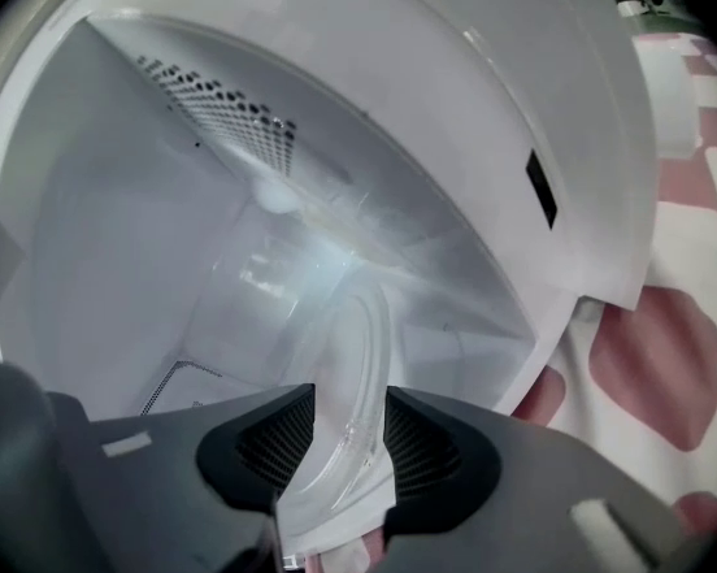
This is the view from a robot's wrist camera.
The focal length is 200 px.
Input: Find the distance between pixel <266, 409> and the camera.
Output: Depth: 6.4 cm.
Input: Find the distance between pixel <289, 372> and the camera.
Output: Depth: 28.3 cm.
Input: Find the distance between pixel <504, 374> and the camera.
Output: Depth: 7.3 cm.
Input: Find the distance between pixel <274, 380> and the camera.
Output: Depth: 29.7 cm.
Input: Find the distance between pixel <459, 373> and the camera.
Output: Depth: 9.3 cm.
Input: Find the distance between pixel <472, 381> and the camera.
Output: Depth: 8.5 cm.
